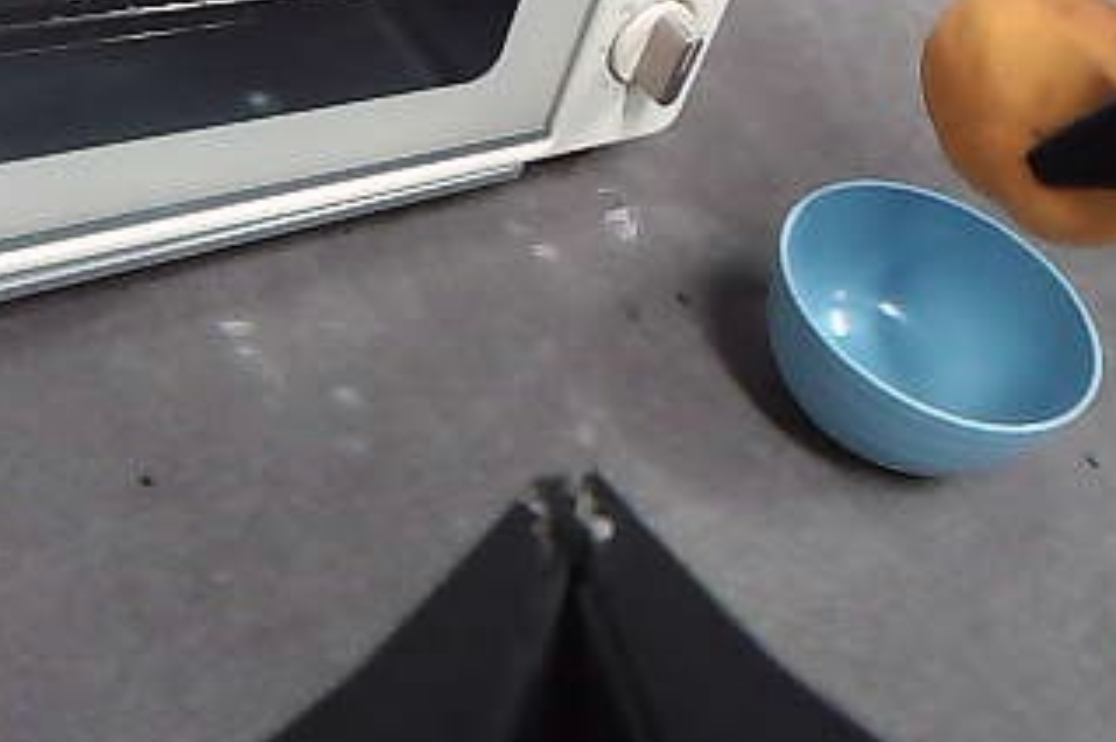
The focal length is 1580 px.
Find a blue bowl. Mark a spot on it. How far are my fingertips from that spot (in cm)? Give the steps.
Where the fingertips would meet: pixel (581, 590), depth ≈ 12.3 cm
Blue bowl: pixel (935, 344), depth ≈ 60.0 cm
Ahead = object depth − fingertip depth = 60.0 − 12.3 = 47.7 cm
Right of the fingertips ≈ 13.8 cm
Down from the fingertips ≈ 2.2 cm
Total distance = √(ahead² + right² + down²) = √(47.7² + 13.8² + 2.2²) = 49.7 cm
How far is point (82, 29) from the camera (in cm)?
43.8
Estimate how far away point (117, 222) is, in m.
0.499
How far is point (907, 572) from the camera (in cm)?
53.8
